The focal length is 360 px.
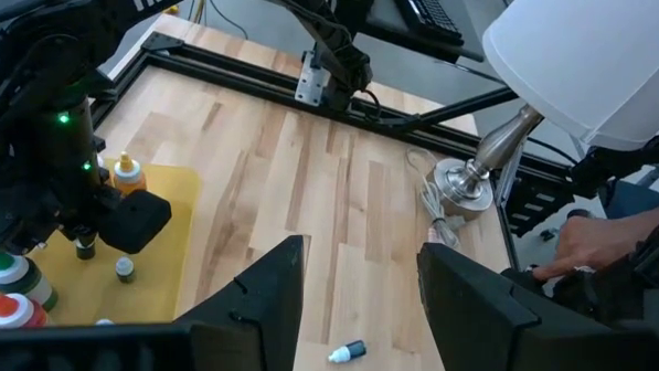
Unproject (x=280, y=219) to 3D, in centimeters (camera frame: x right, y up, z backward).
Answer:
(-7.5, -5.2, -55.1)

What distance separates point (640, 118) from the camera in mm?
389

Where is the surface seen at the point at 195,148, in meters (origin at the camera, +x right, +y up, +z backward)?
(-0.218, 0.060, -0.585)

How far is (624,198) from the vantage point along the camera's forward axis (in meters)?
1.68

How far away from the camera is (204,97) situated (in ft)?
2.17

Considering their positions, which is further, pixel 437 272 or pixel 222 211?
pixel 222 211

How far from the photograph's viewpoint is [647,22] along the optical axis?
34.5cm

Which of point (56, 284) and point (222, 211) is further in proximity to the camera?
point (222, 211)

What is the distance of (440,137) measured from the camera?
0.79 m

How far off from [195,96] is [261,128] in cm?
13.3

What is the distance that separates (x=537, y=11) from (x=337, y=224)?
388 mm

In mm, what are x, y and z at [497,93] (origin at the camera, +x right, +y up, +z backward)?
(309, 170, -655)

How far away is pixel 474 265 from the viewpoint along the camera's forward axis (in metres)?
0.09

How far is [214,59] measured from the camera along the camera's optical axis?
2.344 feet

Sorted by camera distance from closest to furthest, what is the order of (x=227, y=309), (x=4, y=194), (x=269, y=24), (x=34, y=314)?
1. (x=227, y=309)
2. (x=4, y=194)
3. (x=34, y=314)
4. (x=269, y=24)

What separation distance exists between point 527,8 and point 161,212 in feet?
1.58

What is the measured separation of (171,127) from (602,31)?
59.6cm

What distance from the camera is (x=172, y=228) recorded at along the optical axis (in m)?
0.49

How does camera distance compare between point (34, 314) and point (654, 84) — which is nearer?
point (34, 314)

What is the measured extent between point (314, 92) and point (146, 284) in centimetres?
47.1

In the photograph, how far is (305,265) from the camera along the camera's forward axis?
51.5cm

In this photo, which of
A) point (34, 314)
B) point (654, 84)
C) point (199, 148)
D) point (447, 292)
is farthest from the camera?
point (199, 148)

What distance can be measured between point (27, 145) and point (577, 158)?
1.01m
